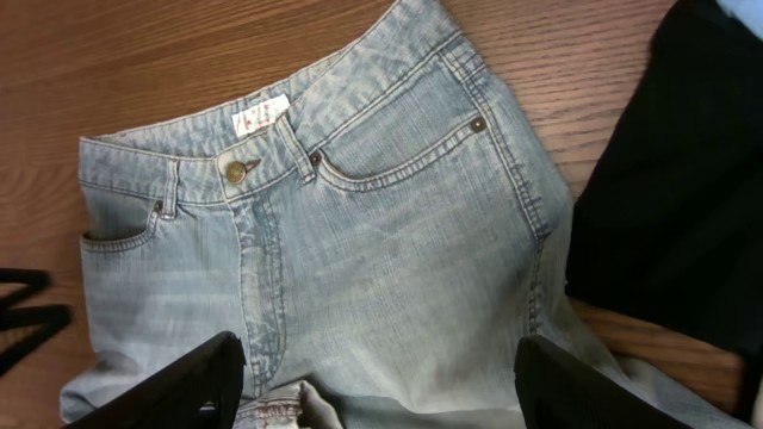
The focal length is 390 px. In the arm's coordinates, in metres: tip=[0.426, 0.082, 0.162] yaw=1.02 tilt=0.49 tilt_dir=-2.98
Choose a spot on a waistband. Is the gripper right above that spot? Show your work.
Waistband: pixel (160, 161)
Where the gripper would land: (460, 253)
Offset right in the image ≈ -0.259 m
Offset up in the image ≈ 0.062 m
Image right, in the arm's axes = (cos(yaw), sin(yaw)) = (cos(1.02), sin(1.02)) = (0.523, 0.852)
Image up, in the arm's axes = (-sin(yaw), cos(yaw)) = (-0.852, 0.523)
Move = offset right × image right + offset up × image up = -0.259 × (0.523, 0.852) + 0.062 × (-0.852, 0.523) = (-0.188, -0.188) m
Target = tip + move = (0.426, 0.082) + (-0.188, -0.188) = (0.238, -0.106) m
Distance to move = √((-0.188)² + (-0.188)²) = 0.266 m
Lined up (within 0.02 m)? 0.266 ≥ 0.02, so no
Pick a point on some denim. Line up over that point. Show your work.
Denim: pixel (372, 260)
Where the gripper would land: (460, 253)
Offset right in the image ≈ -0.059 m
Offset up in the image ≈ -0.008 m
Image right, in the arm's axes = (cos(yaw), sin(yaw)) = (cos(1.02), sin(1.02)) = (0.523, 0.852)
Image up, in the arm's axes = (-sin(yaw), cos(yaw)) = (-0.852, 0.523)
Move = offset right × image right + offset up × image up = -0.059 × (0.523, 0.852) + (-0.008) × (-0.852, 0.523) = (-0.024, -0.054) m
Target = tip + move = (0.426, 0.082) + (-0.024, -0.054) = (0.402, 0.028) m
Distance to move = √((-0.024)² + (-0.054)²) = 0.059 m
Lined up to begin with (within 0.02 m)? 0.059 ≥ 0.02, so no
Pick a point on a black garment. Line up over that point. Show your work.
Black garment: pixel (665, 262)
Where the gripper would land: (460, 253)
Offset right in the image ≈ 0.109 m
Offset up in the image ≈ 0.002 m
Image right, in the arm's axes = (cos(yaw), sin(yaw)) = (cos(1.02), sin(1.02)) = (0.523, 0.852)
Image up, in the arm's axes = (-sin(yaw), cos(yaw)) = (-0.852, 0.523)
Move = offset right × image right + offset up × image up = 0.109 × (0.523, 0.852) + 0.002 × (-0.852, 0.523) = (0.055, 0.094) m
Target = tip + move = (0.426, 0.082) + (0.055, 0.094) = (0.481, 0.176) m
Distance to move = √(0.055² + 0.094²) = 0.109 m
Lined up to begin with (within 0.02 m)? 0.109 ≥ 0.02, so no
